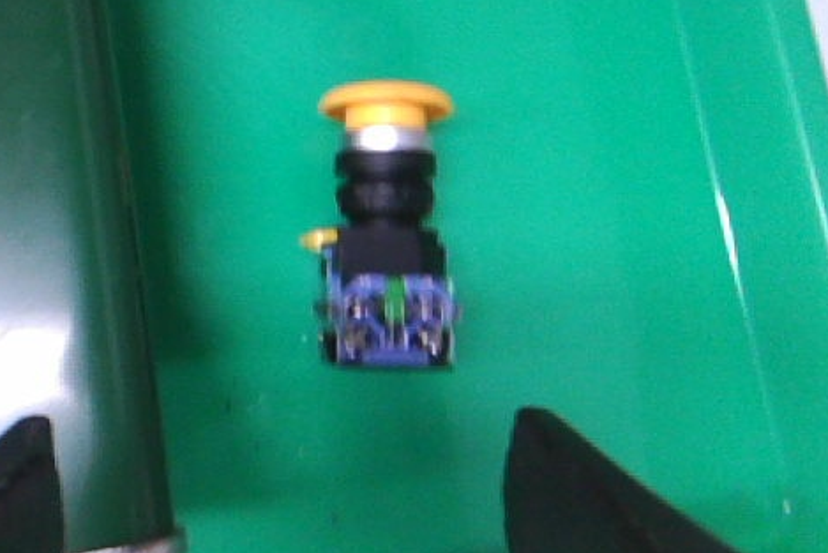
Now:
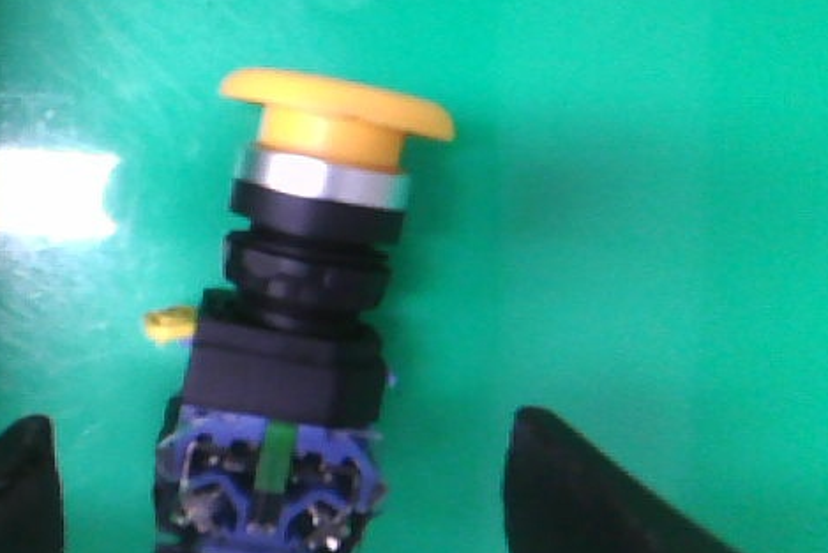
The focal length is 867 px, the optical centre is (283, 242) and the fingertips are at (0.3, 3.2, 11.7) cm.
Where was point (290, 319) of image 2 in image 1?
[387, 222]
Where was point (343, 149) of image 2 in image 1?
[401, 119]
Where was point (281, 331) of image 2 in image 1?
[383, 227]
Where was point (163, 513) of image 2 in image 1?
[337, 346]
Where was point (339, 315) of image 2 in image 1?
[412, 217]
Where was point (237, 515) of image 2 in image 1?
[380, 339]
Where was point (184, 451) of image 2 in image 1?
[343, 305]
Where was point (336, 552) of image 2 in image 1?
[438, 354]
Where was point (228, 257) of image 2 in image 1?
[340, 200]
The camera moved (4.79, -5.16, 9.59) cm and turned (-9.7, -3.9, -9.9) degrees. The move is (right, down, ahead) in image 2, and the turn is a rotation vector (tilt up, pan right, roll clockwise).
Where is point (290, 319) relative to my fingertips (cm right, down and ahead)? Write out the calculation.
Same point in image 1: (387, 222)
Lens distortion: small
Without the rotation = (387, 222) rotated by (9.7, 3.9, 9.9) degrees = (464, 97)
Disparity in y = 97 - 319 = -222 px
Pixels from centre = 97 - 242 = -145 px
Depth = (focal length * move down - pixels from centre * move ahead) / disparity = (867 * (-5.16) - (-145) * 9.59) / (-222) = (-4473.72 - (-1390.55)) / (-222) = -3083.17 / (-222) = 13.9 cm
Right of the camera = (x - centre x) * depth / focal length = (290 - 283) * 13.9 / 867 = 0.1 cm
Down from the camera = (y - centre y) * depth / focal length = (319 - 242) * 13.9 / 867 = 1.2 cm
Offset = (right, down, depth) - fingertips = (0.1, 1.2, 13.9) - (0.3, 3.2, 11.7) = (-0.2, -2.0, 2.2) cm
Between the fingers? no
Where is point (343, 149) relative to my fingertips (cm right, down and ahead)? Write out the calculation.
Same point in image 1: (401, 119)
Lens distortion: small
Without the rotation = (401, 119) rotated by (9.7, 3.9, 9.9) degrees = (501, -9)
Disparity in x = 501 - 343 = 158 px
Pixels from centre = 501 - 283 = 218 px
Depth = (focal length * move right - pixels from centre * move ahead) / disparity = (867 * 4.79 - 218 * 9.59) / 158 = (4152.93 - 2090.62) / 158 = 2062.31 / 158 = 13.1 cm
Right of the camera = (x - centre x) * depth / focal length = (343 - 283) * 13.1 / 867 = 0.9 cm
Down from the camera = (y - centre y) * depth / focal length = (149 - 242) * 13.1 / 867 = -1.4 cm
Offset = (right, down, depth) - fingertips = (0.9, -1.4, 13.1) - (0.3, 3.2, 11.7) = (0.6, -4.6, 1.4) cm
Between the fingers? no
